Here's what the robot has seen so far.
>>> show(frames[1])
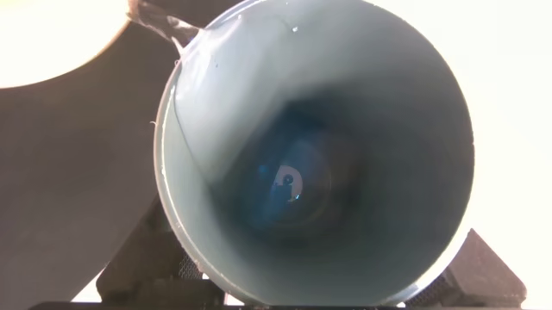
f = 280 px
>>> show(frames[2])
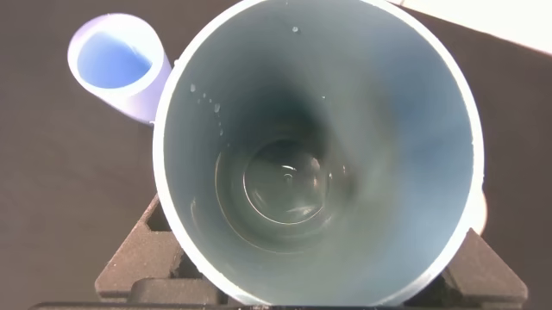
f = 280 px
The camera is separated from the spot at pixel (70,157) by 32.4 centimetres.
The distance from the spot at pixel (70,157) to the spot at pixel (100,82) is 12.2 centimetres.
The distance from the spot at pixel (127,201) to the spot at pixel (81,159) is 7.7 centimetres.
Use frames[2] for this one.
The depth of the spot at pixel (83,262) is 29.2 centimetres.
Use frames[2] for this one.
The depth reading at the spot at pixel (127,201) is 31.1 centimetres.
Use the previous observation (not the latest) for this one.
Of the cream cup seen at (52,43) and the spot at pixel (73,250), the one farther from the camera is the spot at pixel (73,250).
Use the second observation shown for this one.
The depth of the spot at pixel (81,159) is 32.3 centimetres.
